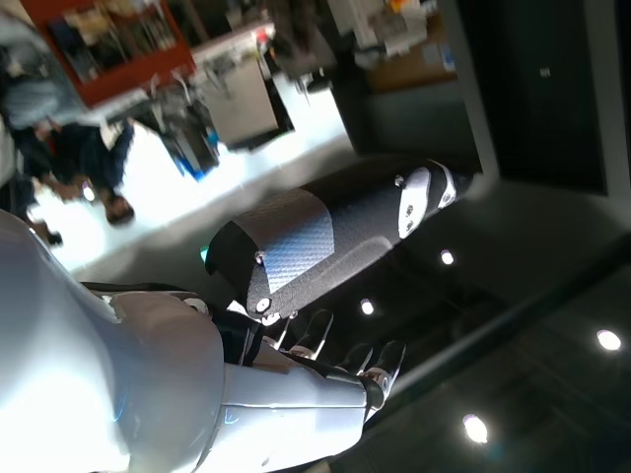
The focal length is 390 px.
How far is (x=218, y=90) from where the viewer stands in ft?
5.595

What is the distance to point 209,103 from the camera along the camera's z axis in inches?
68.37

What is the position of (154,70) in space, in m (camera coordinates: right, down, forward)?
(-0.540, -0.555, 1.265)

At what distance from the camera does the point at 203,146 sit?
1.865 meters

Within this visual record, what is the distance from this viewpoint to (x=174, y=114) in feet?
5.044

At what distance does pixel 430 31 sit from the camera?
3.291 m

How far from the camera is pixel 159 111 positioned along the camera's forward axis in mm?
1463

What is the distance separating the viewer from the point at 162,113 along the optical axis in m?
1.487

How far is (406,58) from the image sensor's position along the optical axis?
3.613m

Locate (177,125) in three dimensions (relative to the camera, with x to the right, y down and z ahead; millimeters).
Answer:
(-585, -472, 1607)

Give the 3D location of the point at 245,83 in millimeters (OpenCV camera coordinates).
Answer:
(-321, -681, 1688)

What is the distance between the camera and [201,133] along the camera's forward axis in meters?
1.839
